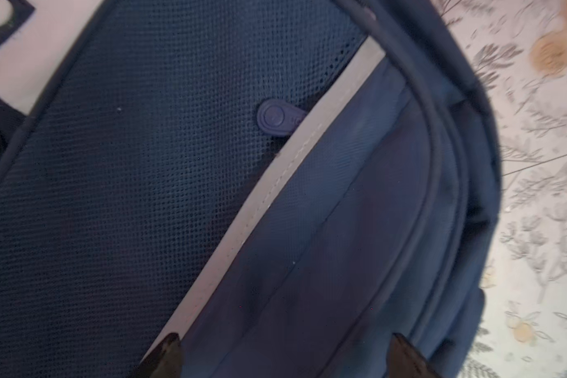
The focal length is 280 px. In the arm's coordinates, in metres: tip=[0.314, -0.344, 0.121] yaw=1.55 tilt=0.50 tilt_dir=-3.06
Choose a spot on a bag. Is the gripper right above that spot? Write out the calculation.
Bag: at (238, 185)
Going straight down, the gripper lands at: (285, 335)
Gap right in the picture ~ -0.019 m
Gap up in the picture ~ 0.053 m
Picture right, in the arm's axes = (cos(yaw), sin(yaw)) = (cos(1.55), sin(1.55)) = (0.021, 1.000)
Picture up, in the arm's axes = (-sin(yaw), cos(yaw)) = (-1.000, 0.021)
Move = gap right * picture right + gap up * picture up = -0.019 * (0.021, 1.000) + 0.053 * (-1.000, 0.021) = (-0.053, -0.018) m
Goal = tip + move = (0.314, -0.344) + (-0.053, -0.018) = (0.261, -0.362) m
Distance to move = sqrt((-0.053)**2 + (-0.018)**2) = 0.056 m
Lined up (within 0.02 m)? 0.056 >= 0.02, so no
